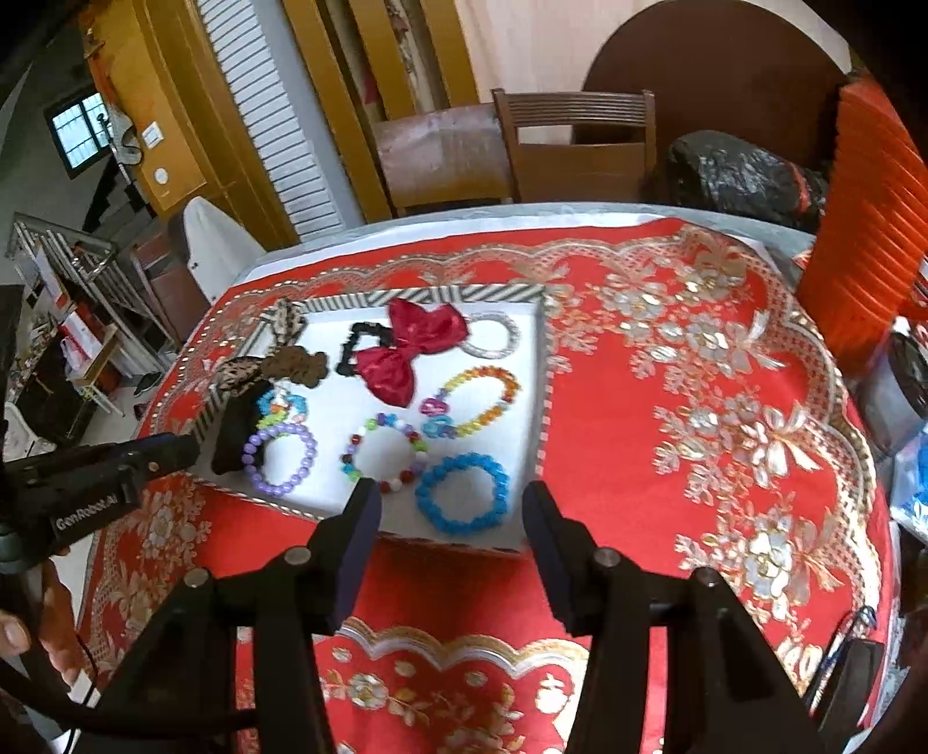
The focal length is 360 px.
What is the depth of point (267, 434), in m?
0.287
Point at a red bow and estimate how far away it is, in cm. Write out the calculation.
Pixel: (420, 331)
Endpoints: (368, 389), (438, 307)
Span in pixels = √((438 − 368)² + (389 − 307)²) = 108 px
Physical span ≈ 9.9 cm
Depth = focal length × physical span ÷ span in pixels = 360 × 9.9 ÷ 108 = 33.0 cm
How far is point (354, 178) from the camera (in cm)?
91.0
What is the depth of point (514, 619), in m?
0.182
